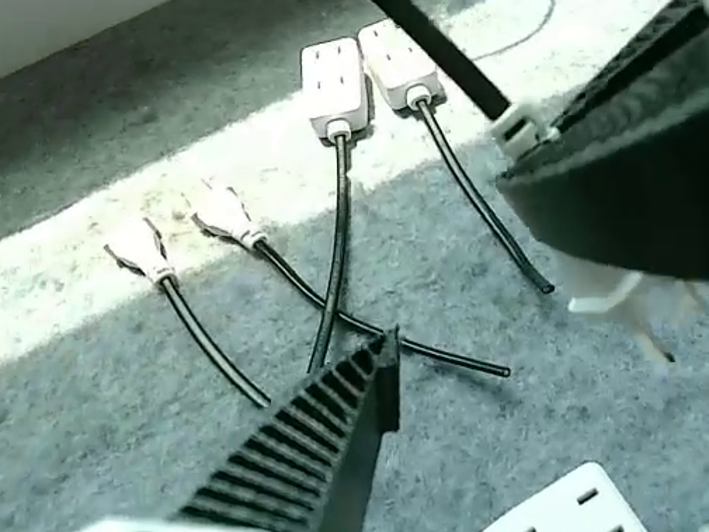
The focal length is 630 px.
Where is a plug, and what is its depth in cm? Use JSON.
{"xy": [333, 77], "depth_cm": 31.8}
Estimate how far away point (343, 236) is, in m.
0.277
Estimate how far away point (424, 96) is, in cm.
31.3
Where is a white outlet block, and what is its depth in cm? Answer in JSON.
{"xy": [398, 66], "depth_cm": 31.6}
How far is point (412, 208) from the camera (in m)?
0.286
